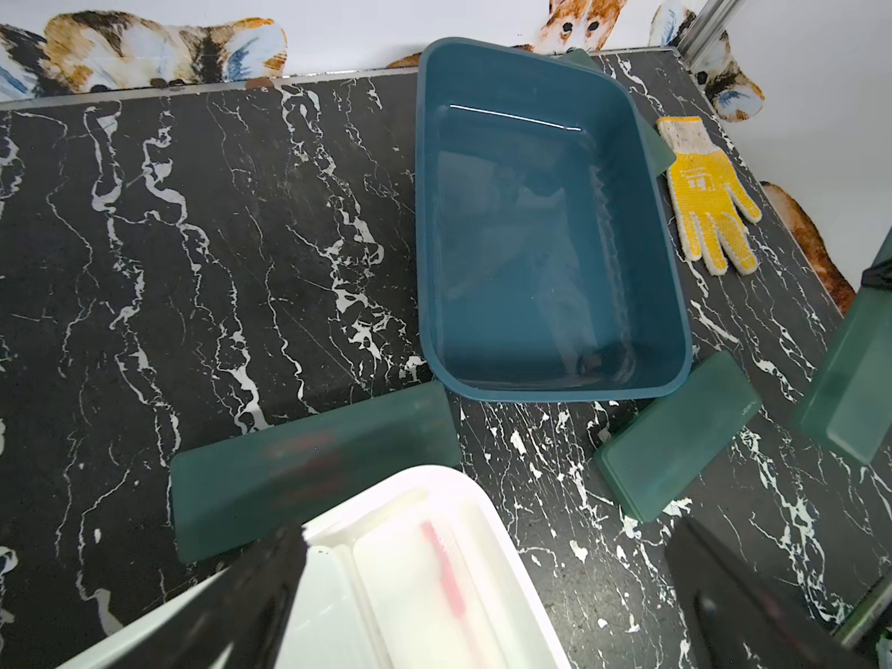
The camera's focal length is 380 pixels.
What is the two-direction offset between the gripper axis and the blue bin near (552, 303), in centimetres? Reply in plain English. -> The in-plane displacement from the gripper axis to the blue bin near (552, 303) amounts to 6.6 cm to the right and 7.1 cm down.
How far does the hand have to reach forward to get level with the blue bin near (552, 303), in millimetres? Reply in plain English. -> The approach-axis offset between the TCP and the blue bin near (552, 303) is 302 mm.
